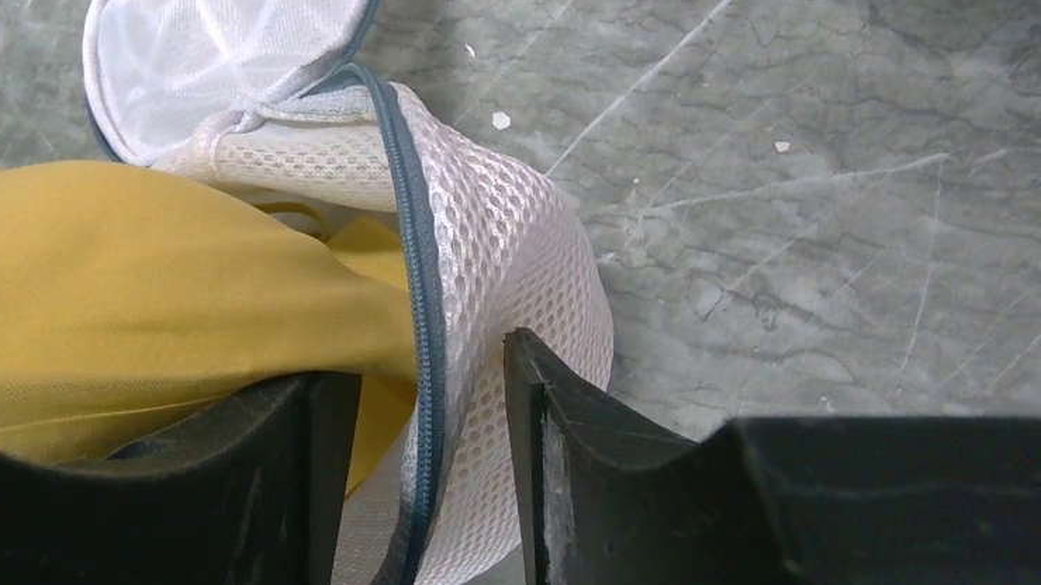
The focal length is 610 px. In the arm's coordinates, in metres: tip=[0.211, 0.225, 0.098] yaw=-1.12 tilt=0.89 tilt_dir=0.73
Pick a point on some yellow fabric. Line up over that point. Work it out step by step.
Yellow fabric: at (78, 294)
Spot straight below the gripper: (432, 340)
Gap right in the picture: about -0.028 m
Gap up in the picture: about 0.016 m
Picture right, in the arm's axes = (cos(yaw), sin(yaw)) = (cos(-1.12), sin(-1.12)) = (0.436, -0.900)
Picture up, in the arm's axes = (-sin(yaw), cos(yaw)) = (0.900, 0.436)
Move = gap right * picture right + gap up * picture up = -0.028 * (0.436, -0.900) + 0.016 * (0.900, 0.436) = (0.002, 0.032) m
Target = tip + move = (0.211, 0.225) + (0.002, 0.032) = (0.213, 0.257) m
Distance to move = sqrt(0.002^2 + 0.032^2) = 0.032 m
Already lined up (within 0.02 m)? 0.032 >= 0.02, so no
